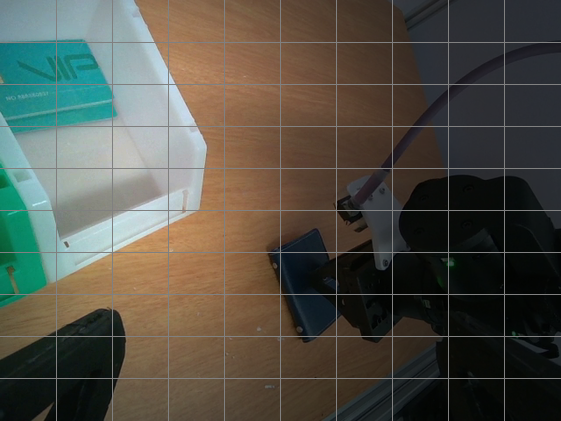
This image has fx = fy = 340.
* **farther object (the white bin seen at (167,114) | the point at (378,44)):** The point at (378,44)
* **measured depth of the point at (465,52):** 0.752 m
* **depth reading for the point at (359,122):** 0.559 m
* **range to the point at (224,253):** 0.335 m
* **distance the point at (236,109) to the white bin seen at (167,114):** 0.146 m
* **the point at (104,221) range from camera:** 0.228 m
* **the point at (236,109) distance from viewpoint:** 0.391 m
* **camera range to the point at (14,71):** 0.246 m
